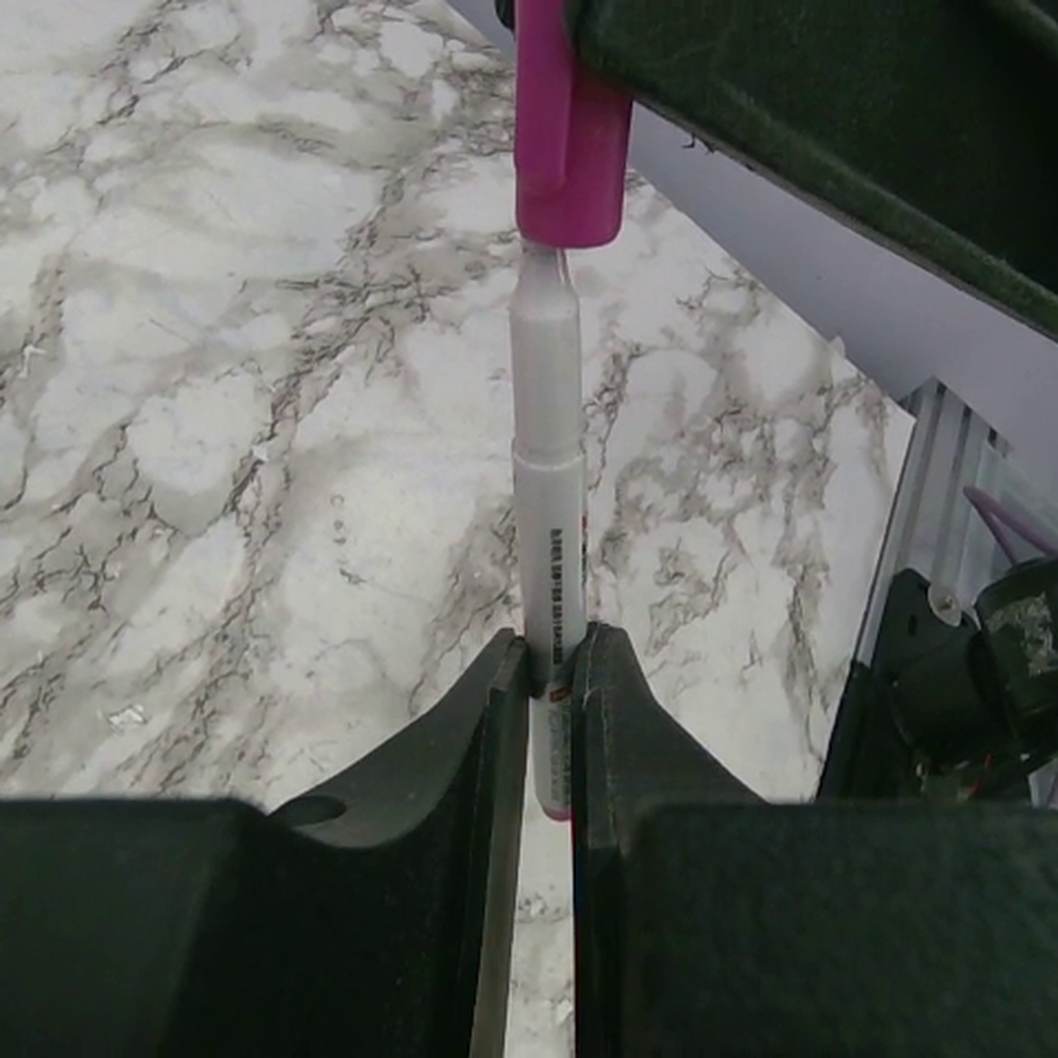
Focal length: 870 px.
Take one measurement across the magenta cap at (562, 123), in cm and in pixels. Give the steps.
Physical size ≈ 1.1 cm
Edge pixels: (517, 123), (629, 125)
Size in the image = sqrt((629 - 517)^2 + (125 - 123)^2) = 112 px
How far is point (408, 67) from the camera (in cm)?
53.1
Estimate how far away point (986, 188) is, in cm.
9.5
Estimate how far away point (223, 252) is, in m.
0.399
